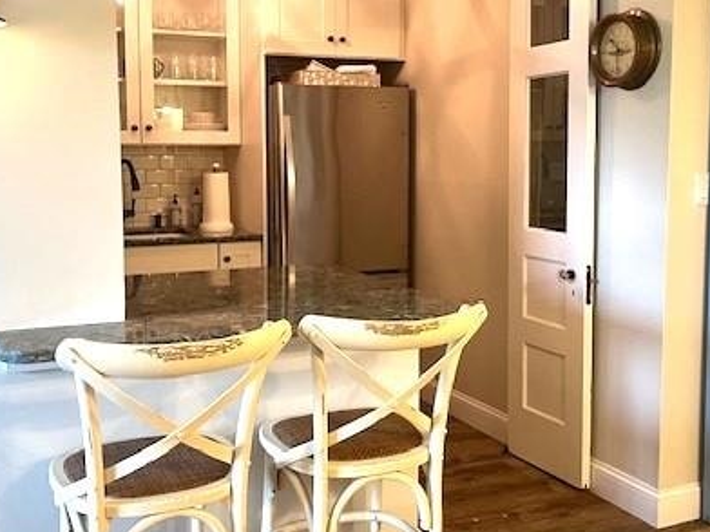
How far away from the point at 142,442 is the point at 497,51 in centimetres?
254

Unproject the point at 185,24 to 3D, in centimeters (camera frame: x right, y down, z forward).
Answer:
(-90, -129, 451)

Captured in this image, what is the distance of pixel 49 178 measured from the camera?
2.18 m

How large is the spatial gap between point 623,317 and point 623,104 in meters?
0.80

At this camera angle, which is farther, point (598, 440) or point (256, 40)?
point (256, 40)

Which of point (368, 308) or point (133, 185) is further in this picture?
point (133, 185)

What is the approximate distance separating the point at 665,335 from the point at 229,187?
2.53 m

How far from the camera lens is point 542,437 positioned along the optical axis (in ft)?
12.1

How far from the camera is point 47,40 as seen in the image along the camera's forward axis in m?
2.13

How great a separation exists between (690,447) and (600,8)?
169 centimetres

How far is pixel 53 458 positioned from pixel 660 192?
7.12 ft

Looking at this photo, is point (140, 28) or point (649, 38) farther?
point (140, 28)

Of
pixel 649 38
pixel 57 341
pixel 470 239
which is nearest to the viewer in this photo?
pixel 57 341

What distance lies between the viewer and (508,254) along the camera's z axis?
3884 mm

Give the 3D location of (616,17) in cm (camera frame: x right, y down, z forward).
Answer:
(95, -91, 307)

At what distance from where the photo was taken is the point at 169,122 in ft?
14.8

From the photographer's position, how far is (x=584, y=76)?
3228 millimetres

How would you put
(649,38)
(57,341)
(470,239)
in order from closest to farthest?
(57,341), (649,38), (470,239)

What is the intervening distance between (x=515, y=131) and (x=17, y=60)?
218 cm

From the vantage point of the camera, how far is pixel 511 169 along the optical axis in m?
3.69

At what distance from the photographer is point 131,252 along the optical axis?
4.23 metres

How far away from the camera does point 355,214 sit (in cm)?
448

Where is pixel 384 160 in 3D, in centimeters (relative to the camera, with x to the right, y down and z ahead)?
(16, -57, 454)
